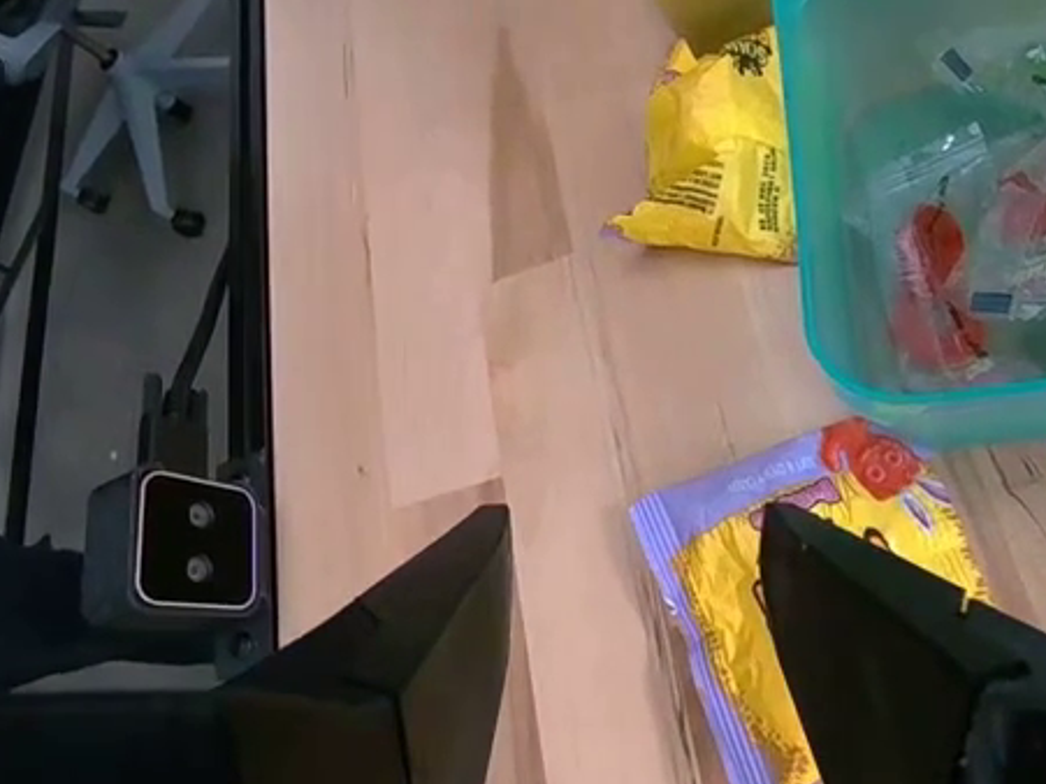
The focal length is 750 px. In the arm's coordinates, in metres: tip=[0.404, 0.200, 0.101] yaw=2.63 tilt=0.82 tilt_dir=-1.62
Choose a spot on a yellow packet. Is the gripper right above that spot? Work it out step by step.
Yellow packet: at (743, 615)
Going straight down, the gripper lands at: (789, 601)
Error right in the picture ≈ -0.009 m
Error up in the picture ≈ -0.004 m
Picture right, in the arm's axes = (cos(yaw), sin(yaw)) = (cos(2.63), sin(2.63)) = (-0.872, 0.490)
Picture up, in the arm's axes = (-sin(yaw), cos(yaw)) = (-0.490, -0.872)
Move = error right × picture right + error up × picture up = -0.009 × (-0.872, 0.490) + (-0.004) × (-0.490, -0.872) = (0.010, -0.001) m
Goal = tip + move = (0.404, 0.200) + (0.010, -0.001) = (0.414, 0.199) m
Distance to move = √(0.010² + (-0.001)²) = 0.010 m
Lined up (within 0.02 m)? 0.010 < 0.02, so yes
